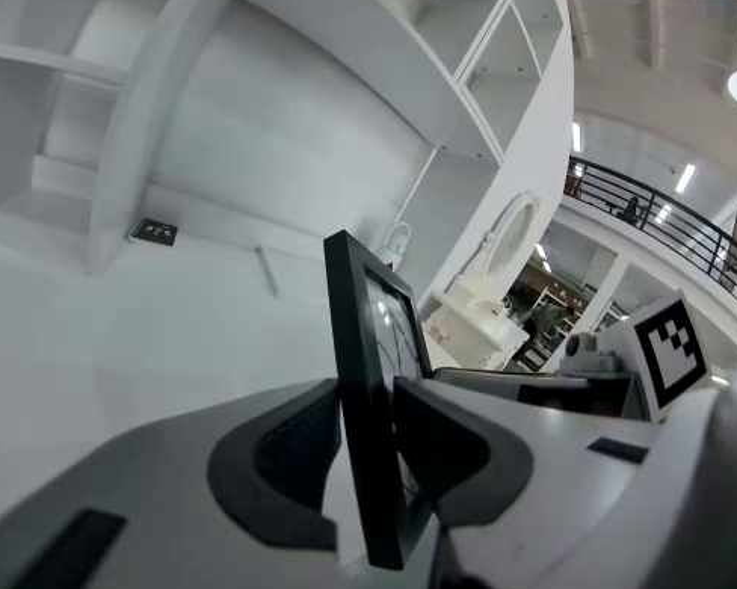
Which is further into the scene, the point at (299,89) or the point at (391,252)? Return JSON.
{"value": "point at (391,252)"}
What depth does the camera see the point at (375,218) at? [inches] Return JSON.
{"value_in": 28.1}
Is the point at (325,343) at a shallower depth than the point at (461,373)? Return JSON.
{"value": false}
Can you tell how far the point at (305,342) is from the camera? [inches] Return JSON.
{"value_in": 14.0}
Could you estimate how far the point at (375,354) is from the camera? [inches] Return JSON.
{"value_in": 4.4}
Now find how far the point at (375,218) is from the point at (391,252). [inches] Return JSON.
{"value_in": 6.2}
